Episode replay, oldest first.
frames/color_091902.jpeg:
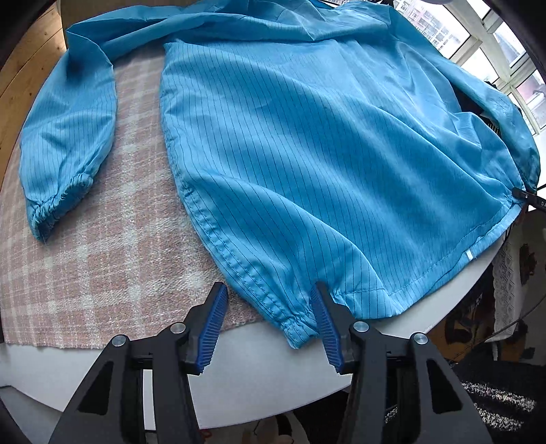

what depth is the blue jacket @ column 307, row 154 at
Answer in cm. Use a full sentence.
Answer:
The depth of the blue jacket @ column 307, row 154 is 14.0 centimetres.
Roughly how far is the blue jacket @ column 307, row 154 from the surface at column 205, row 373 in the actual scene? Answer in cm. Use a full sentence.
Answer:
A straight line from the blue jacket @ column 307, row 154 to the surface at column 205, row 373 would be 16.2 centimetres long.
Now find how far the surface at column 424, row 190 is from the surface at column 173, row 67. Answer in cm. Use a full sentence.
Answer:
The surface at column 173, row 67 and the surface at column 424, row 190 are 26.9 centimetres apart.
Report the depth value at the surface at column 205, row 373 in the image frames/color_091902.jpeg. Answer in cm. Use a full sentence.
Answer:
The depth of the surface at column 205, row 373 in the image frames/color_091902.jpeg is 10.6 centimetres.
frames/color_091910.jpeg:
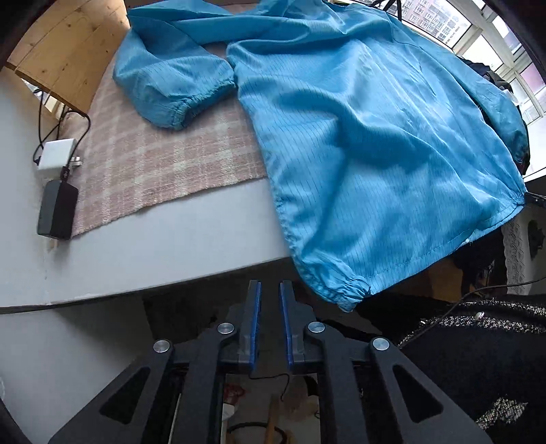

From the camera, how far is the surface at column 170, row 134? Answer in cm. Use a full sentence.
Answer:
The distance between the lens and the surface at column 170, row 134 is 20.3 centimetres.
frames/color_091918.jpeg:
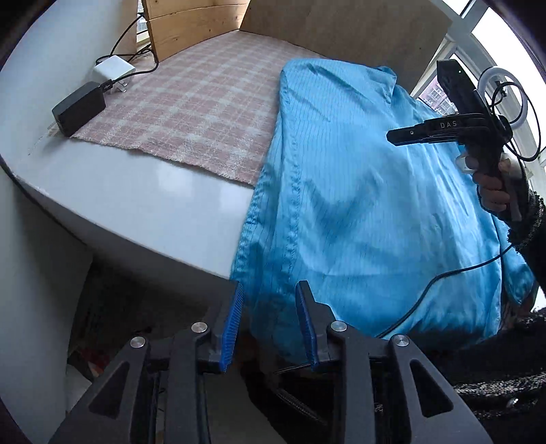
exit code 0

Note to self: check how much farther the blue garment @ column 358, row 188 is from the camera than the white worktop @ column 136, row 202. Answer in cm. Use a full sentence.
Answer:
In this image, the blue garment @ column 358, row 188 is behind the white worktop @ column 136, row 202 by roughly 3.9 centimetres.
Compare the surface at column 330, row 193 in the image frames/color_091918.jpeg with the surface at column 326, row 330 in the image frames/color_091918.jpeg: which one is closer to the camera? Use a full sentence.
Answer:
Between the surface at column 330, row 193 in the image frames/color_091918.jpeg and the surface at column 326, row 330 in the image frames/color_091918.jpeg, the lens is nearest to the surface at column 326, row 330 in the image frames/color_091918.jpeg.
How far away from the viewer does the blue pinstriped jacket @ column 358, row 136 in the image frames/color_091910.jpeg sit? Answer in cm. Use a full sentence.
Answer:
The blue pinstriped jacket @ column 358, row 136 in the image frames/color_091910.jpeg is at a depth of 19.9 centimetres.
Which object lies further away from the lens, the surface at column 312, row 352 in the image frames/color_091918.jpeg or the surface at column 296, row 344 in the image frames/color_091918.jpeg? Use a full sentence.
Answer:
Of the surface at column 312, row 352 in the image frames/color_091918.jpeg and the surface at column 296, row 344 in the image frames/color_091918.jpeg, the more remote from the camera is the surface at column 296, row 344 in the image frames/color_091918.jpeg.
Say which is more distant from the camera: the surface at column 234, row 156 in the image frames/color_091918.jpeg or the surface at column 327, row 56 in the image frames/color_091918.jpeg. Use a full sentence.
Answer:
Of the surface at column 234, row 156 in the image frames/color_091918.jpeg and the surface at column 327, row 56 in the image frames/color_091918.jpeg, the one farther from the camera is the surface at column 327, row 56 in the image frames/color_091918.jpeg.
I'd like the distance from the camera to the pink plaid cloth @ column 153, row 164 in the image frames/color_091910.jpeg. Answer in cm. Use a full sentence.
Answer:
The pink plaid cloth @ column 153, row 164 in the image frames/color_091910.jpeg lies at roughly 19.4 centimetres from the camera.
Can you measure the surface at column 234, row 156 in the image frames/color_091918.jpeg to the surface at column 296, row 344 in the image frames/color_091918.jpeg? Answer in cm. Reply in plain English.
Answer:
Straight-line distance, the surface at column 234, row 156 in the image frames/color_091918.jpeg to the surface at column 296, row 344 in the image frames/color_091918.jpeg: 16.7 centimetres.
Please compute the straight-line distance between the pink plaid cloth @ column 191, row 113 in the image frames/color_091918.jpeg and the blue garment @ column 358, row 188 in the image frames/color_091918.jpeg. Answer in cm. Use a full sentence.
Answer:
Taking depth into account, the pink plaid cloth @ column 191, row 113 in the image frames/color_091918.jpeg and the blue garment @ column 358, row 188 in the image frames/color_091918.jpeg are 19.5 centimetres apart.
